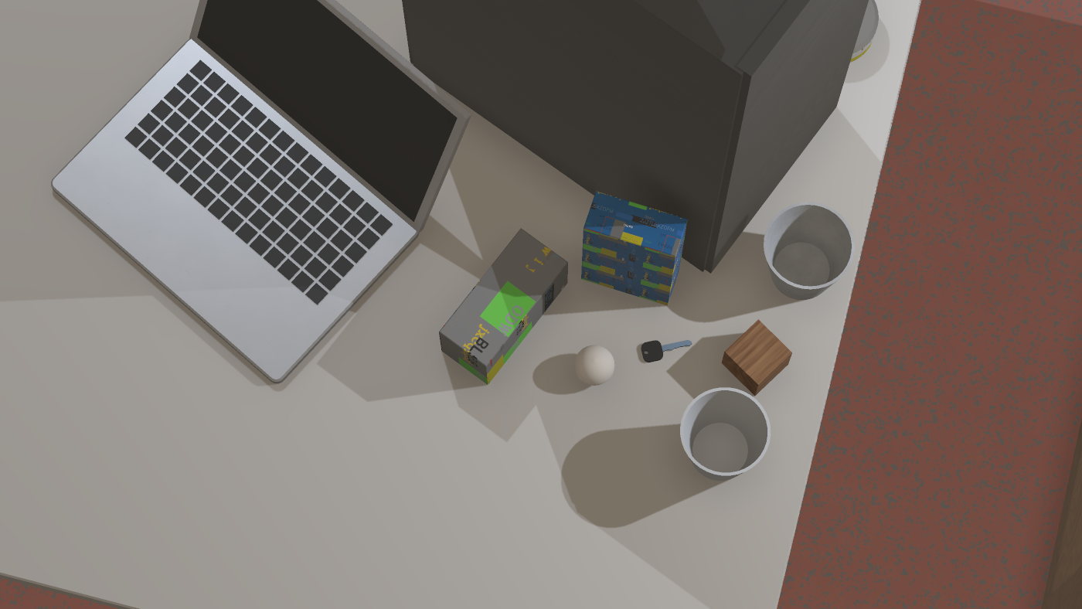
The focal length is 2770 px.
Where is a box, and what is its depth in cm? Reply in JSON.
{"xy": [632, 247], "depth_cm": 259.5}
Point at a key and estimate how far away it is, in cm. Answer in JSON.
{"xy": [658, 349], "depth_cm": 273.1}
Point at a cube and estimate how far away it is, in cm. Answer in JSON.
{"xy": [757, 357], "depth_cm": 268.4}
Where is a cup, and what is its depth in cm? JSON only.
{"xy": [725, 433], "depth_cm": 270.8}
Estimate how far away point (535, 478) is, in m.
2.701
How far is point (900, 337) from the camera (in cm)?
337.5
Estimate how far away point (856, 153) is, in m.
2.788
